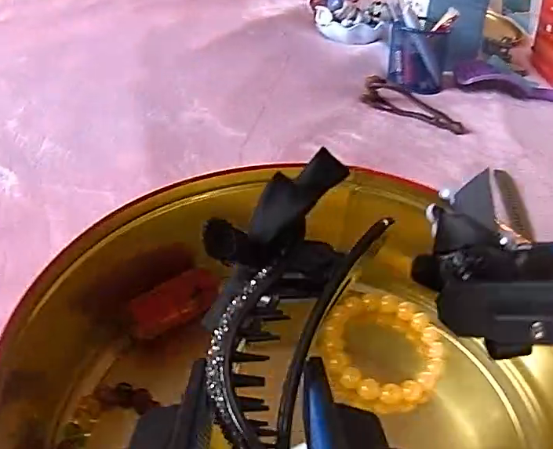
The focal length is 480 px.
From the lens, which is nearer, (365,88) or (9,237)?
(9,237)

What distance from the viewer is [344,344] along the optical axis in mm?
267

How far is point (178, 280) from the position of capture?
0.268 metres

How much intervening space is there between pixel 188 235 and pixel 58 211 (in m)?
0.144

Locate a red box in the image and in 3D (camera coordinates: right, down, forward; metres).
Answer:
(176, 303), at (-0.055, 0.043, 0.258)

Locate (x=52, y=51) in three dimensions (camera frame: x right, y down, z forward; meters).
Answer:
(-0.323, -0.258, 0.616)

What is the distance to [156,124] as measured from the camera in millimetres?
448

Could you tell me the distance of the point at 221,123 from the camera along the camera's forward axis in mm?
458

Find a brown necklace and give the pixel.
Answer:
(411, 107)

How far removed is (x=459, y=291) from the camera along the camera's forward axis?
140 millimetres

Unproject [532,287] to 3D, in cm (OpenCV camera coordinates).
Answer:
(7.0, 1.6, 11.8)

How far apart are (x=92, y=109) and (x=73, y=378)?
0.331 metres

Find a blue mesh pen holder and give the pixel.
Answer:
(419, 56)

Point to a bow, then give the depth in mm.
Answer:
[280, 208], 122 mm

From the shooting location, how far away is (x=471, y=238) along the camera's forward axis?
0.149 meters

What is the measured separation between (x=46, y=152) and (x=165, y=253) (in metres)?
0.227

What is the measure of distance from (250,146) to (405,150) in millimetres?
159

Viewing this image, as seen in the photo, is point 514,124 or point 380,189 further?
point 514,124

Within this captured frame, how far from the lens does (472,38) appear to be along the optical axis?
0.692 m

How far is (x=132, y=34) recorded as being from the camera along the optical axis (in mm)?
665

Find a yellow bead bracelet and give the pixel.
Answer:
[383,354]
